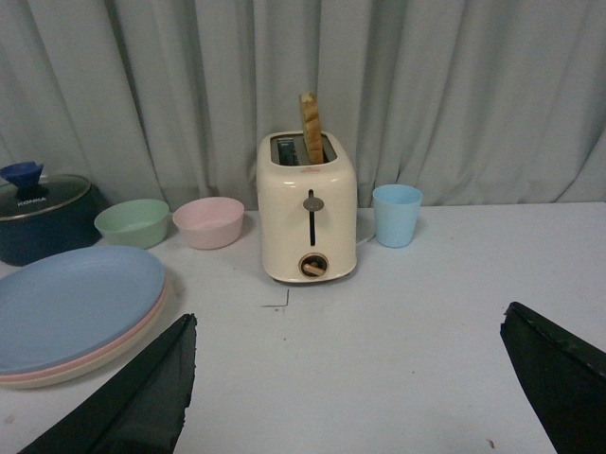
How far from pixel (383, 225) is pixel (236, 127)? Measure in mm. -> The segment joining pixel (236, 127) and pixel (383, 225) has a length of 288 millimeters.
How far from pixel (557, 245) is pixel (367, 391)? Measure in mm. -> The segment joining pixel (367, 391) and pixel (557, 245) has a length of 438 millimeters.
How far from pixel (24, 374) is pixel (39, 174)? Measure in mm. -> The segment joining pixel (39, 174) and pixel (24, 374) has a length of 352 millimeters.
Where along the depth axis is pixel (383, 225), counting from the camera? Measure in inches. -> The depth of pixel (383, 225) is 23.6 inches.
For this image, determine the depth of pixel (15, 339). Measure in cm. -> Measured from the camera, pixel (15, 339) is 43.9 centimeters away.
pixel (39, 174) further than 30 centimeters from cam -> Yes
